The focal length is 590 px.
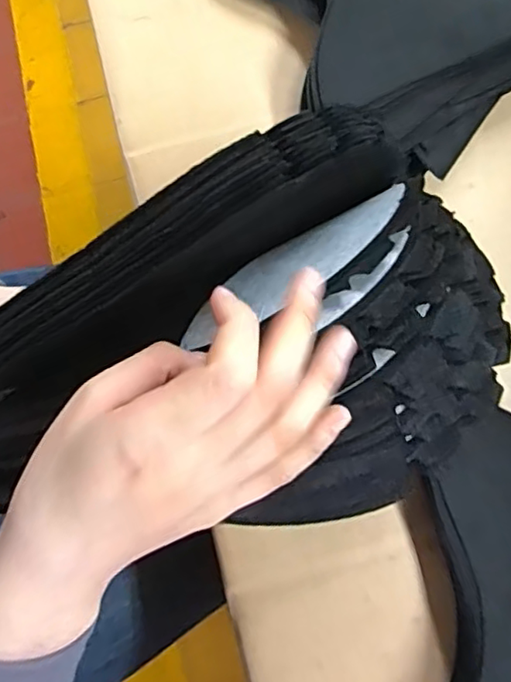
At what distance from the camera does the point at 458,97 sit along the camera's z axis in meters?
0.387

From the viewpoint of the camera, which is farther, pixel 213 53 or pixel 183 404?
pixel 213 53

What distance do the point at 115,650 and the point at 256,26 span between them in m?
0.517

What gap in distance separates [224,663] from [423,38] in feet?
3.507

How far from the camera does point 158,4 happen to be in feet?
1.458

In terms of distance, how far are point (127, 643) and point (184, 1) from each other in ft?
1.738

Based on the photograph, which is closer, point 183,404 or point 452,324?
point 183,404

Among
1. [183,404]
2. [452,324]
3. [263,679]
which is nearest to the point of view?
[183,404]

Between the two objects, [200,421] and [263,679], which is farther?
[263,679]

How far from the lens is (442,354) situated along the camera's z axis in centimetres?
26.7

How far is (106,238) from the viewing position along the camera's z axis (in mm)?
266

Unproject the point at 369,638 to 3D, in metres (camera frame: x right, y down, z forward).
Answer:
(0.068, 0.168, 0.402)

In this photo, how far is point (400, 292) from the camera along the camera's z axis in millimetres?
265

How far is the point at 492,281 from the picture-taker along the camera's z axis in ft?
0.944

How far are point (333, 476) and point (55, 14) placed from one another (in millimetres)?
1330

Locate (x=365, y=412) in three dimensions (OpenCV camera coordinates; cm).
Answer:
(4.7, 2.7, 26.7)

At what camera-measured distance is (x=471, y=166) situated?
42.6 cm

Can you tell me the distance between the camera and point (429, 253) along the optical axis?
27.5 centimetres

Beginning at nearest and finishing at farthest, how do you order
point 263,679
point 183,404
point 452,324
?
point 183,404, point 452,324, point 263,679

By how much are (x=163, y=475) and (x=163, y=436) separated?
17mm

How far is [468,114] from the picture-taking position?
393 millimetres

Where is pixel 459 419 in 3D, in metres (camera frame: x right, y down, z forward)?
(0.088, 0.031, 0.270)

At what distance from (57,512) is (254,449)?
0.078 metres
